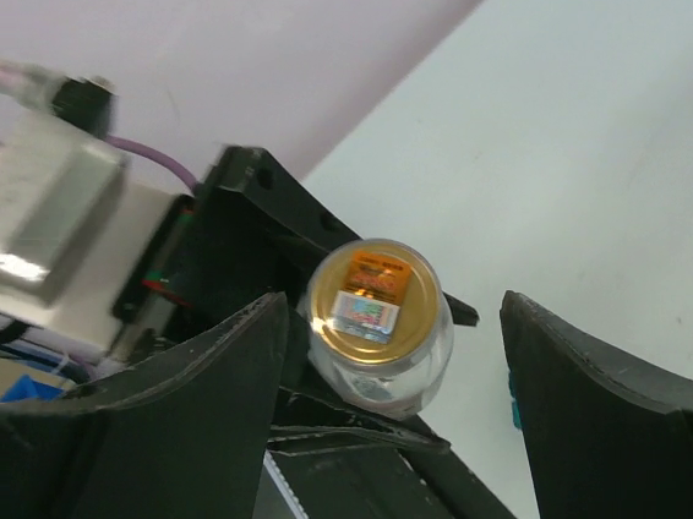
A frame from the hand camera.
Operator: Is the gold lid more than 67 mm in width? (Y/N)
Robot: N
Operator: Depth reading at the gold lid? [millimetres] Reply in plain English.
Robot: Around 142 mm.
